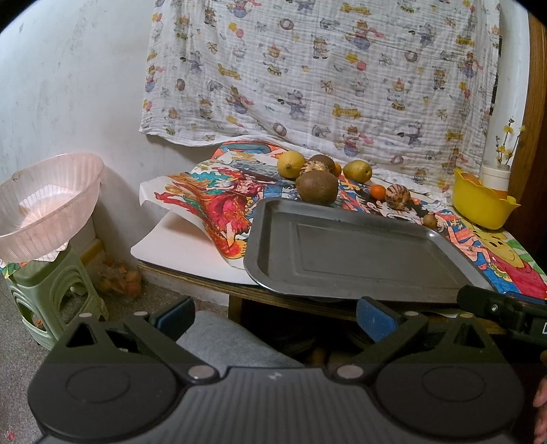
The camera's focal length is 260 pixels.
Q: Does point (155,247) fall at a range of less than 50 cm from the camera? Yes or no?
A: yes
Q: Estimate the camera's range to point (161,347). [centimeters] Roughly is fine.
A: Somewhere near 7 cm.
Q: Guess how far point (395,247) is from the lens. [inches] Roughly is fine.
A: Depth: 12 in.
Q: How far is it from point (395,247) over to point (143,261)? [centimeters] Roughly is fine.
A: It comes to 31 cm.
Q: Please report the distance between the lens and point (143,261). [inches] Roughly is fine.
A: 9 in.
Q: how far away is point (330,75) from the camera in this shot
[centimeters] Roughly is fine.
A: 50 cm from the camera.
